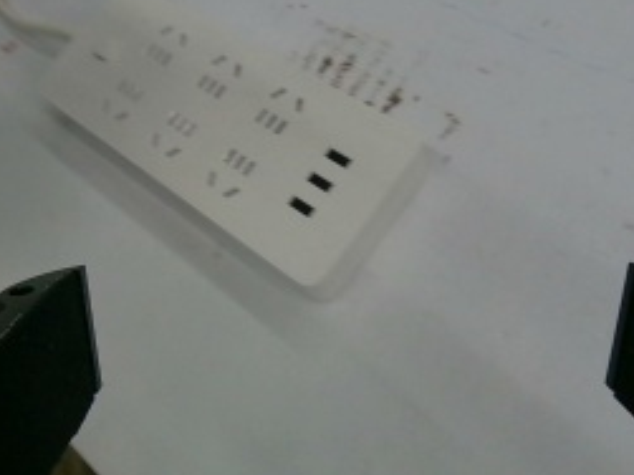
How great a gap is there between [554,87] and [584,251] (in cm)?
8.3

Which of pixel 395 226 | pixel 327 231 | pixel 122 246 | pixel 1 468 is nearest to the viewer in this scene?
pixel 1 468

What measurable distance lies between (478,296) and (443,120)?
0.09 m

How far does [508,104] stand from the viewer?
27.2cm

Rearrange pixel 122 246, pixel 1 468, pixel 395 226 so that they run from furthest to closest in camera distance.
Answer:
pixel 122 246, pixel 395 226, pixel 1 468

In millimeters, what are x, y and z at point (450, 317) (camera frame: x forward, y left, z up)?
(245, -59, -35)

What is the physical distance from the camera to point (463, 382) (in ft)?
0.77

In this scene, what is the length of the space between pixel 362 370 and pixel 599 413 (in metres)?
0.10

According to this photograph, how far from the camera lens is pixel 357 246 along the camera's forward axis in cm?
24.5

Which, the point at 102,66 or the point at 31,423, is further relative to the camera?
the point at 102,66

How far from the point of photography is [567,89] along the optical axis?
0.877 feet

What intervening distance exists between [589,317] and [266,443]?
15.0 cm

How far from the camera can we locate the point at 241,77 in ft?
0.92

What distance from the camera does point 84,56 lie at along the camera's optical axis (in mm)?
310

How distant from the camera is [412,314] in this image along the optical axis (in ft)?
0.82

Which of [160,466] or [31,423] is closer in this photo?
[31,423]

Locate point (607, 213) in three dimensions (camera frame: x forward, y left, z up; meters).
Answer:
(0.245, -0.126, 0.010)

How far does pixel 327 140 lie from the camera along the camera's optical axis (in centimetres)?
25.5

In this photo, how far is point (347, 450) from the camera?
237mm

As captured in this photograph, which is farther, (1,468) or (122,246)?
(122,246)

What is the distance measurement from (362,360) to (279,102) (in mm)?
129

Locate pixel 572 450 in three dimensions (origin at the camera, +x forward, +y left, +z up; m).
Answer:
(0.218, -0.100, -0.084)
